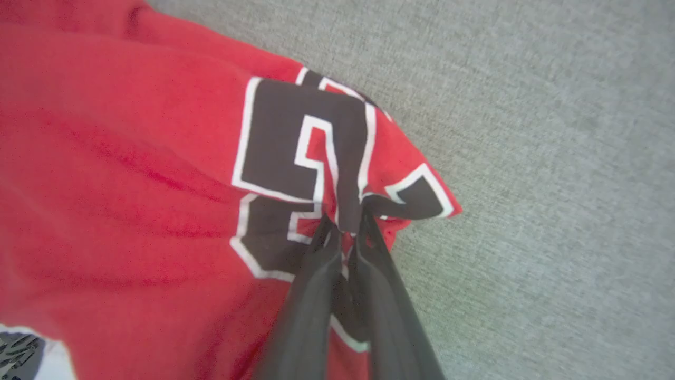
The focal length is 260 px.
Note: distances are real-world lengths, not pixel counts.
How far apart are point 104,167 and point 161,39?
0.157ft

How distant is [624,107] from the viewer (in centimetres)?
8.9

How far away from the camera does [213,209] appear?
0.089 m

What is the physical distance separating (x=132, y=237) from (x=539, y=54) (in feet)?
0.515

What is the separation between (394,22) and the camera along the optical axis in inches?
3.62

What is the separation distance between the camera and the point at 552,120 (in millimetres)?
91

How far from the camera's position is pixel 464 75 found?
92 millimetres

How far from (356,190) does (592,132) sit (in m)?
0.088

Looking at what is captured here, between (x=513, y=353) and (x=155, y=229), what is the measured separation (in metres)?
0.141

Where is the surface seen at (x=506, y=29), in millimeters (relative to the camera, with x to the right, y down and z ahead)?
(59, -56, 90)

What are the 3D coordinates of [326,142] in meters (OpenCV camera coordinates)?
(-0.004, -0.014, 0.080)

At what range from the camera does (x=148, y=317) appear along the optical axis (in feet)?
0.287

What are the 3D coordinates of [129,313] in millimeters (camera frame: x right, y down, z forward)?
(-73, 43, 88)

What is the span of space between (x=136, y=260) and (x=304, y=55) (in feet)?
0.309

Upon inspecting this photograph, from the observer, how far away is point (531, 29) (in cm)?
8.9

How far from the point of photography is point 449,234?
0.097 meters

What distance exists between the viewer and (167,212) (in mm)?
89

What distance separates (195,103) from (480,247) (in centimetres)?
10.8
